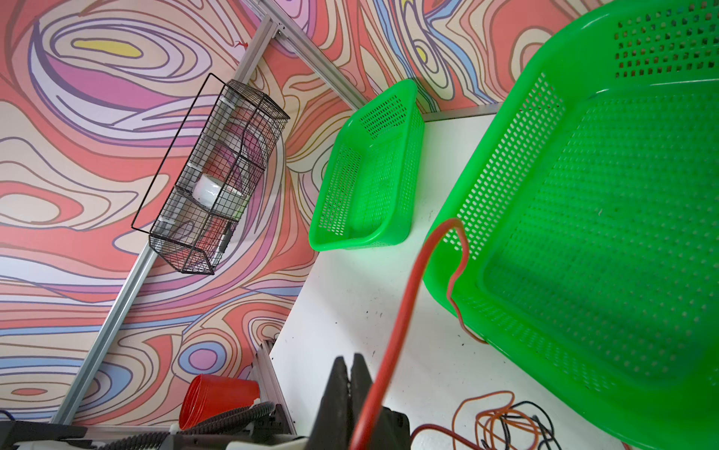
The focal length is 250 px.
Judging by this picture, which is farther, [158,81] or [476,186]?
[158,81]

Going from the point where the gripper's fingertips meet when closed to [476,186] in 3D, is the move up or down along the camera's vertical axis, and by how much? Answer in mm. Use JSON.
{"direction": "up", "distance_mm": 99}

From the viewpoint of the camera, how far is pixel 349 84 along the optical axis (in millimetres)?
707

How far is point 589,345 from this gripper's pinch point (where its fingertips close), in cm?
30.9

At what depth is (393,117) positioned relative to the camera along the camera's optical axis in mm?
647

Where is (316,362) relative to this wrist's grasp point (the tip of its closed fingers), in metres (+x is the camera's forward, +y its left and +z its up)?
(0.470, 0.070, -0.239)

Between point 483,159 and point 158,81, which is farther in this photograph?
point 158,81

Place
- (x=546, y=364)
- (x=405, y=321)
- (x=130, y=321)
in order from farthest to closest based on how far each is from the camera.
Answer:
1. (x=130, y=321)
2. (x=546, y=364)
3. (x=405, y=321)

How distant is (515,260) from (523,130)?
16.8cm

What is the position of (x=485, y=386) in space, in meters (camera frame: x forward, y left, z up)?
(0.318, -0.174, -0.191)

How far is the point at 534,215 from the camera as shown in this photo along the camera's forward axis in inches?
13.72

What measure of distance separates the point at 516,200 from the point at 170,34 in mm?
718

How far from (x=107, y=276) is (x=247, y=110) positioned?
0.467 meters

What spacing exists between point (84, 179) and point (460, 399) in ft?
2.498

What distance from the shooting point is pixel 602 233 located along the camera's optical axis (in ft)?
0.948

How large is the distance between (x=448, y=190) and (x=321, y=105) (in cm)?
43.7

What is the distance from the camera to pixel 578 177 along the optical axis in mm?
328

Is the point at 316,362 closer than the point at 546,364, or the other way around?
the point at 546,364

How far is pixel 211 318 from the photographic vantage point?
690 millimetres

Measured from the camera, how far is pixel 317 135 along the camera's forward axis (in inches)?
28.69

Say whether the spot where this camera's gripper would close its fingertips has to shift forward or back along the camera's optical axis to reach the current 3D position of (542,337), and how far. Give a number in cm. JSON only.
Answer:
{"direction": "forward", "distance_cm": 18.2}

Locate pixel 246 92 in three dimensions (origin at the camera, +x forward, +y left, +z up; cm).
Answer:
(59.0, 23.6, 28.8)

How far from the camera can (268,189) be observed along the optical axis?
0.694 meters

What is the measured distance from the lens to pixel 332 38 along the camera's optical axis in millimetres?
593

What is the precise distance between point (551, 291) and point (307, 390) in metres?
0.496

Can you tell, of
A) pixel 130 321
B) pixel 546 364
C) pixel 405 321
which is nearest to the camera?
pixel 405 321

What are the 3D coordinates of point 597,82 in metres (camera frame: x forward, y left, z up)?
(0.340, -0.339, 0.178)
